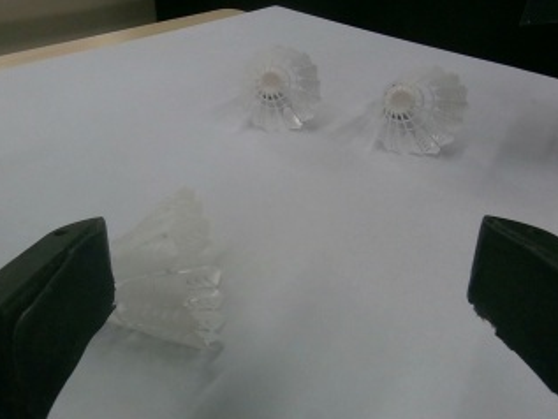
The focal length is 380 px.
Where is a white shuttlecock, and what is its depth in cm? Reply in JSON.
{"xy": [282, 88], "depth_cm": 30.6}
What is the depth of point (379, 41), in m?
0.476
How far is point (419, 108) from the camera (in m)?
0.288
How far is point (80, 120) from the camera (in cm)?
29.2
